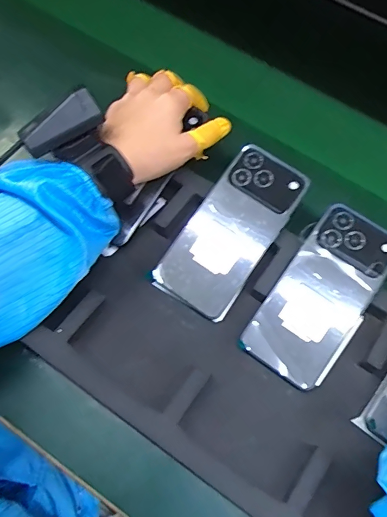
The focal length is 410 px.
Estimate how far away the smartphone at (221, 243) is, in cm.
38.3
